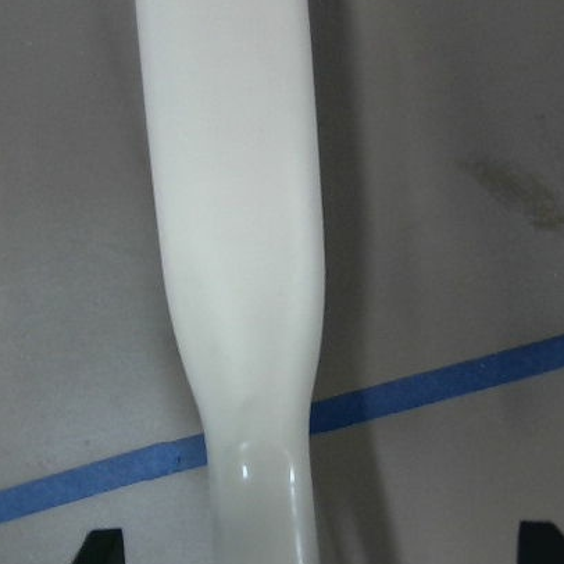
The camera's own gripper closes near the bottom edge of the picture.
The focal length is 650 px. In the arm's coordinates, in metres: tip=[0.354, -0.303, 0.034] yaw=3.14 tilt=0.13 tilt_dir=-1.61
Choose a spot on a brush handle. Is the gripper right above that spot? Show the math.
Brush handle: at (224, 36)
Going straight down, the gripper lands at: (315, 539)
Offset right in the image ~ -0.018 m
Offset up in the image ~ 0.118 m
Image right, in the arm's axes = (cos(yaw), sin(yaw)) = (cos(3.14), sin(3.14)) = (-1.000, 0.002)
Image up, in the arm's axes = (-sin(yaw), cos(yaw)) = (-0.002, -1.000)
Move = offset right * image right + offset up * image up = -0.018 * (-1.000, 0.002) + 0.118 * (-0.002, -1.000) = (0.018, -0.118) m
Target = tip + move = (0.354, -0.303) + (0.018, -0.118) = (0.372, -0.421) m
Distance to move = sqrt(0.018**2 + (-0.118)**2) = 0.119 m
Lined up (within 0.02 m)? 0.119 >= 0.02, so no
